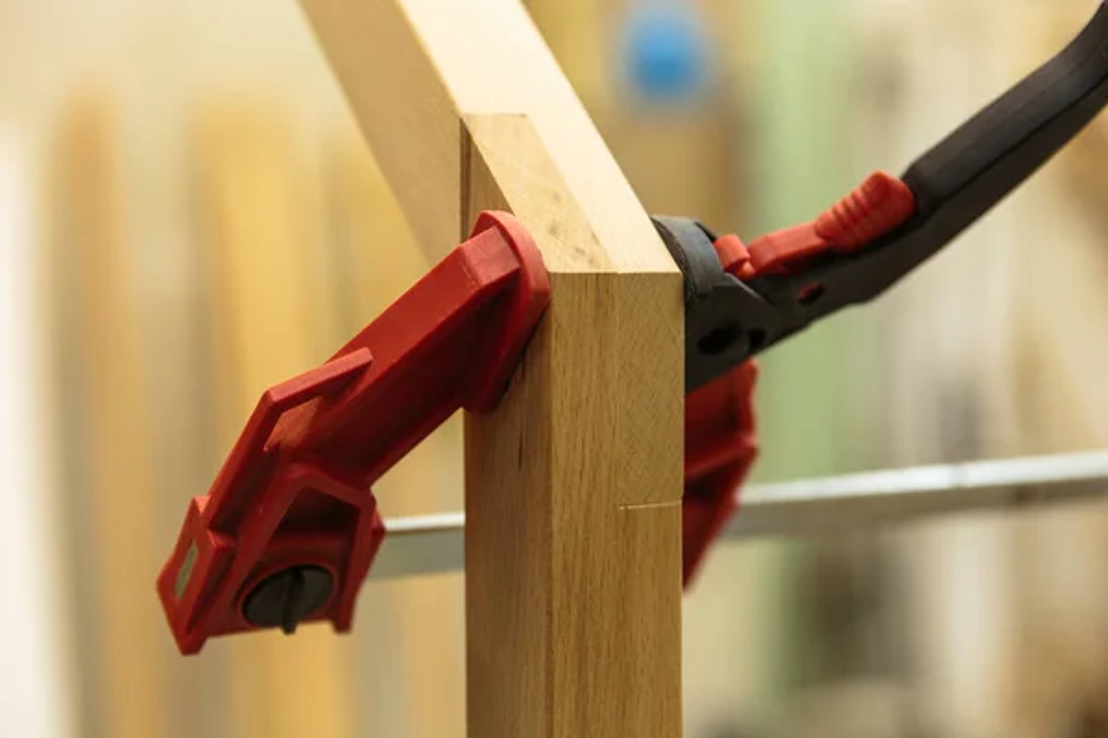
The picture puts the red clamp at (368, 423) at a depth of 41.0 centimeters.
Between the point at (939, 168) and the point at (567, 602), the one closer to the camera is the point at (567, 602).
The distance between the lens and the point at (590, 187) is 41.4 centimeters.
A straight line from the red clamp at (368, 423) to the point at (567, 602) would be 6.4 centimeters long.
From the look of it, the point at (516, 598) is 40.7 centimeters from the camera.
